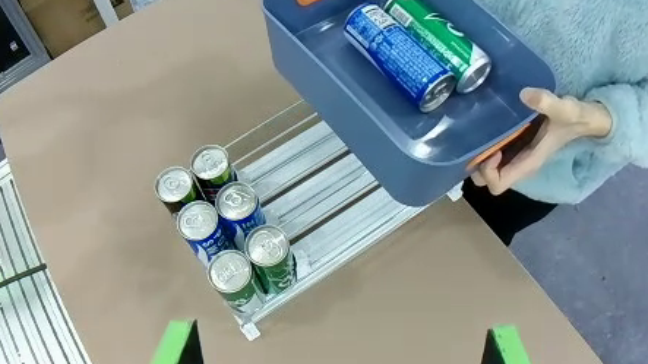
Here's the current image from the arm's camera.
- What camera-frame translation would place the dark blue rectangular plastic bin at pixel [426, 162] exactly where the blue can at pixel [370, 29] is (left/right, up/down, forward/back)?
A: right by 4 centimeters; down by 15 centimeters; forward by 11 centimeters B: left by 4 centimeters; up by 15 centimeters; forward by 11 centimeters C: right by 4 centimeters; up by 15 centimeters; forward by 11 centimeters D: left by 4 centimeters; down by 15 centimeters; forward by 11 centimeters
- B
- Is a gripper opening of 10 centimeters too small to fit around the blue can at pixel [370, 29]?
A: Yes B: No
- B
- From the dark blue rectangular plastic bin at pixel [426, 162], is the green can at pixel [458, 53] down or up in the frame?
A: up B: down
- A
